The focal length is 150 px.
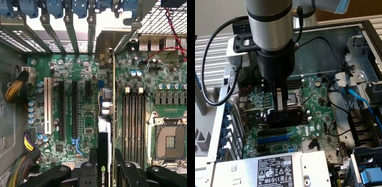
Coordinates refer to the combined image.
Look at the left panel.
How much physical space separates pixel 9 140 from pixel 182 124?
0.264m

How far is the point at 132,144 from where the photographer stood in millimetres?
247

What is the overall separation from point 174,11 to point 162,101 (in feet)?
0.447

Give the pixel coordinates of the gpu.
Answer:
(104, 128)

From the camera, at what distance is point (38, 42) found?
18.2cm

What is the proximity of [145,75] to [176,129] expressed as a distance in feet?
0.338

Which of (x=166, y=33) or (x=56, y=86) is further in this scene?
(x=56, y=86)

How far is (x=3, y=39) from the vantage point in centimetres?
16.8

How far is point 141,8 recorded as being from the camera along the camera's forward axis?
0.443 feet

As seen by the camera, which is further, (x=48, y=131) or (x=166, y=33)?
(x=48, y=131)

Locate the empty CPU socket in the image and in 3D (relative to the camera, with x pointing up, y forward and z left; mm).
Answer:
(169, 142), at (-81, 252, -126)

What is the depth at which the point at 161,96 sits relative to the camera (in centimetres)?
24.9

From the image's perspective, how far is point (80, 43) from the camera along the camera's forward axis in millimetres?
191

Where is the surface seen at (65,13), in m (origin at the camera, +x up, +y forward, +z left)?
(0.069, 0.131, 0.024)

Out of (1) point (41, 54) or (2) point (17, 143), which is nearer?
(2) point (17, 143)

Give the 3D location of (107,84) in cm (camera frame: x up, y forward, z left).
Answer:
(1.4, 24.7, -2.2)

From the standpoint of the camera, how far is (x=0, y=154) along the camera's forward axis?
18.0cm

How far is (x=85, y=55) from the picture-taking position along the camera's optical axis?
0.244m

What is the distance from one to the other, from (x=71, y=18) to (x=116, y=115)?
16.2 cm
